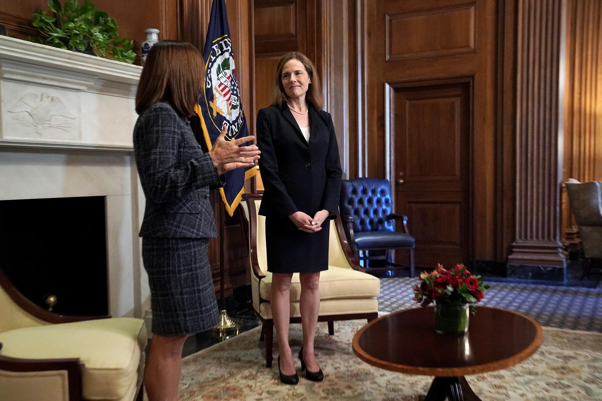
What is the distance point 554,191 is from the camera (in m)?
5.04

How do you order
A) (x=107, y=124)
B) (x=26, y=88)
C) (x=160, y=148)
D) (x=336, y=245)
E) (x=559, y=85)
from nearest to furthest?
(x=160, y=148)
(x=26, y=88)
(x=107, y=124)
(x=336, y=245)
(x=559, y=85)

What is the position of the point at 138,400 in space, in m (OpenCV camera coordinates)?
(-0.59, 0.73, 1.74)

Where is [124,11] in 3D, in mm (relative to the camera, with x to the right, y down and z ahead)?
(-1078, -1157, 2908)

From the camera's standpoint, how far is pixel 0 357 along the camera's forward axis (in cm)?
137

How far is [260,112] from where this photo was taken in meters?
2.33

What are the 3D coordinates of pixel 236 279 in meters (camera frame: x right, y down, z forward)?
(-0.53, 0.65, 3.94)

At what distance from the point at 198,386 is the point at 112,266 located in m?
0.98

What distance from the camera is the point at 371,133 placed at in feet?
19.7

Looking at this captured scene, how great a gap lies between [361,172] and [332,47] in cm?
159

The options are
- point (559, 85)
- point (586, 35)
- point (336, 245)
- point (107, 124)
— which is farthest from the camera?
point (586, 35)

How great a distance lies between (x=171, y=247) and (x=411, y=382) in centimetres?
142

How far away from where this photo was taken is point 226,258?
3.83 meters

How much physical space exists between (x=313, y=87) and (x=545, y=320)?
244 centimetres

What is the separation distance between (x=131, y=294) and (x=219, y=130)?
1238 mm

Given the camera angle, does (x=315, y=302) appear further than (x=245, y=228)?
No

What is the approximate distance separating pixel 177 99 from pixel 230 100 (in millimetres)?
1942

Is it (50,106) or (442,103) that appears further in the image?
(442,103)

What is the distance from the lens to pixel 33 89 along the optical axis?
228cm

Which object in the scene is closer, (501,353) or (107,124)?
(501,353)

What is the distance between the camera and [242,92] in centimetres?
396

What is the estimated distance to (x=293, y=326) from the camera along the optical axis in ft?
10.8

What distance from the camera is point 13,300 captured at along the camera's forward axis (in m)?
1.75
